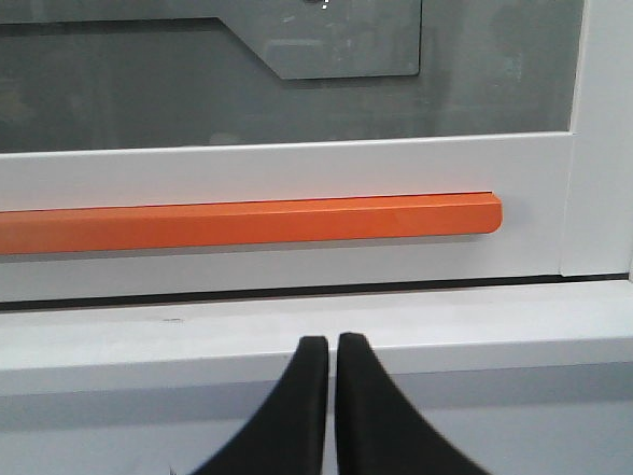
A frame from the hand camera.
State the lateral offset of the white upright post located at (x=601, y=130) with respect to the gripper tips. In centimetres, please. right: 17.8 cm
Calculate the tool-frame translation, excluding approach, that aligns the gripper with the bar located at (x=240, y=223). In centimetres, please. left: 5.9 cm, then down: 4.1 cm
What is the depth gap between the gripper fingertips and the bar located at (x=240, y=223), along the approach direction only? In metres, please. 0.222 m
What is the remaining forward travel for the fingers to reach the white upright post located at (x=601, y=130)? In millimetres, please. 255 mm
